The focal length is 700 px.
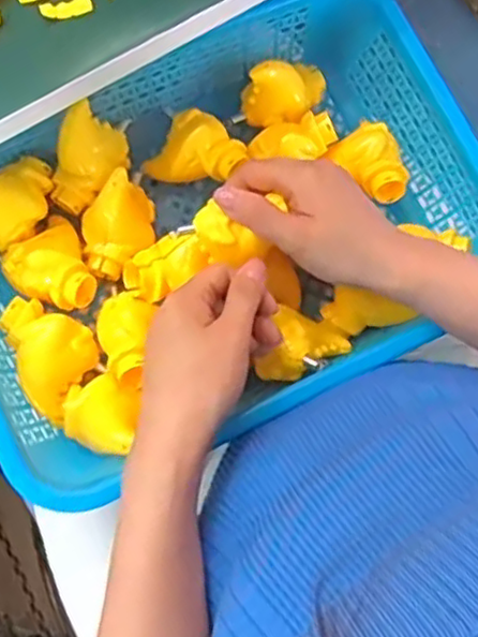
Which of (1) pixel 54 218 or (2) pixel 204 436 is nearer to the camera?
(2) pixel 204 436

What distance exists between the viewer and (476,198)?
483mm

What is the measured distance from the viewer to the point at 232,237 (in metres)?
0.429

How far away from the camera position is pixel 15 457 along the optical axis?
0.401 m

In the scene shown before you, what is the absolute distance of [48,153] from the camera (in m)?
0.496

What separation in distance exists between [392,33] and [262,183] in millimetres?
162

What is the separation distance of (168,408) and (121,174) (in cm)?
17.0

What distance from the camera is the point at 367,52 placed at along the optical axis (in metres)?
0.517

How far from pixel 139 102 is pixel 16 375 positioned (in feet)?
0.704

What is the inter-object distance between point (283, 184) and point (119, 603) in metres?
0.247

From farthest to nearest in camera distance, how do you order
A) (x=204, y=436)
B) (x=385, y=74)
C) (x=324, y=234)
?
(x=385, y=74)
(x=324, y=234)
(x=204, y=436)

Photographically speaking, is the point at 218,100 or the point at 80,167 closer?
the point at 80,167

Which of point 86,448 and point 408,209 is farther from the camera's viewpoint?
point 408,209

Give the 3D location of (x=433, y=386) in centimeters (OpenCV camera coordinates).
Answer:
(10.8, 3.7, 39.4)

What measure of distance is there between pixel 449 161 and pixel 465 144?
0.071 feet

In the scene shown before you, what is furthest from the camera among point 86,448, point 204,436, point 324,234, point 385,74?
point 385,74

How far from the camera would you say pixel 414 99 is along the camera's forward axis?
0.499 m

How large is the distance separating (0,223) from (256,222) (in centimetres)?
17.5

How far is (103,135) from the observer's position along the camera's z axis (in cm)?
48.3

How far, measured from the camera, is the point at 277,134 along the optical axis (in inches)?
19.63

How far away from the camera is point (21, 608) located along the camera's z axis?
0.764 meters

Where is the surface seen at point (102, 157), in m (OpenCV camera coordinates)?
(-0.095, -0.112, 0.479)

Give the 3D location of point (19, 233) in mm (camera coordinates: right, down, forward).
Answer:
(-149, -58, 473)
